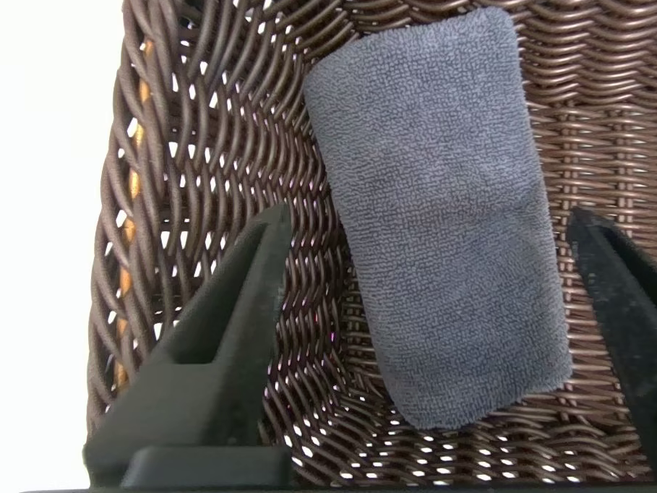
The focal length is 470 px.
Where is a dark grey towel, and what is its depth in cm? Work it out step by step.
Pixel: (423, 118)
Opposite edges: (401, 28), (490, 412)
Size in pixels = √((490 - 401)² + (412 - 28)²) = 394 px
Physical size ≈ 11.7 cm
Depth = focal length · physical size / size in pixels = 470 · 11.7 / 394 = 14.0 cm
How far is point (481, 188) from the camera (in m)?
0.136
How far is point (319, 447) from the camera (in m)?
0.159
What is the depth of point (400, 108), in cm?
13.0
